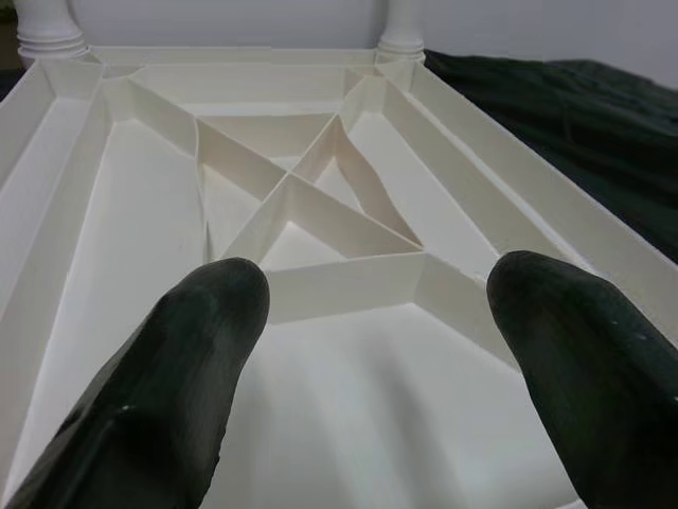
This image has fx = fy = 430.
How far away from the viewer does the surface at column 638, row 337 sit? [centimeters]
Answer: 6.2 cm, roughly.
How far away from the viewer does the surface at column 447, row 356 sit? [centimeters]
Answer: 18.8 cm, roughly.
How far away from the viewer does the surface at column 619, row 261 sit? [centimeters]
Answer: 22.6 cm, roughly.
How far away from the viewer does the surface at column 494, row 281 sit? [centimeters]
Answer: 10.0 cm, roughly.
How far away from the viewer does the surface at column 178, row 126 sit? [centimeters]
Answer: 30.7 cm, roughly.
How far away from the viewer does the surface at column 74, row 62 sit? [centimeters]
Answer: 30.8 cm, roughly.
